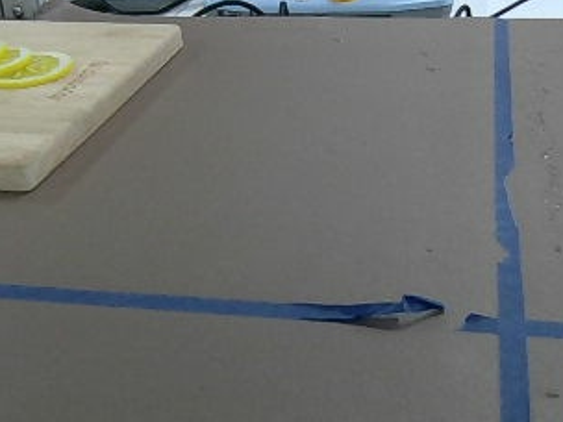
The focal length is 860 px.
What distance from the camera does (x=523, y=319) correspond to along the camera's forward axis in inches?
12.93

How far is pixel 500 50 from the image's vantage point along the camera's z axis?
1.973ft

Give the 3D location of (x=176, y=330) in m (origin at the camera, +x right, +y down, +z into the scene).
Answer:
(-0.041, 0.047, 0.333)

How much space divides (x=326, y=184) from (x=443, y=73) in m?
0.17

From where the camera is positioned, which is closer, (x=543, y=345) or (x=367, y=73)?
(x=543, y=345)

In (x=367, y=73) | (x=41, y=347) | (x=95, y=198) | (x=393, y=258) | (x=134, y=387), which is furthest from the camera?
(x=367, y=73)

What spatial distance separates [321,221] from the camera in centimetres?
40.3

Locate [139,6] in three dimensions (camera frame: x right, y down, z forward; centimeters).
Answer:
(-17.8, -25.7, 108.0)

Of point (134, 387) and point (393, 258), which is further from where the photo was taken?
point (393, 258)

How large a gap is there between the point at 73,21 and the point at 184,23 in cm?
8.8

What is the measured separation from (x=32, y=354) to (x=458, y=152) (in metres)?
0.25

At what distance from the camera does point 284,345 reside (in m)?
0.32

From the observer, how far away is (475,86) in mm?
543

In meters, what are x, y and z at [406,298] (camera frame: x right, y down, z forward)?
(0.049, 0.035, 0.335)

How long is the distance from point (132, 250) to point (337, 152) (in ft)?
0.45

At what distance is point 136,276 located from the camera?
0.37 metres

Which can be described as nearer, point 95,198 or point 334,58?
point 95,198

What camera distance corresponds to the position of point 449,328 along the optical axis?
32.5 cm

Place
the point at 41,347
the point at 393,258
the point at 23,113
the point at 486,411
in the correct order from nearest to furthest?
the point at 486,411 → the point at 41,347 → the point at 393,258 → the point at 23,113

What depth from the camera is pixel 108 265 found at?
0.38 m

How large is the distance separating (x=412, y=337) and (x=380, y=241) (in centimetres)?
7.1

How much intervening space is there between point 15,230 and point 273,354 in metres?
0.16

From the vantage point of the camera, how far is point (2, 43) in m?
0.57
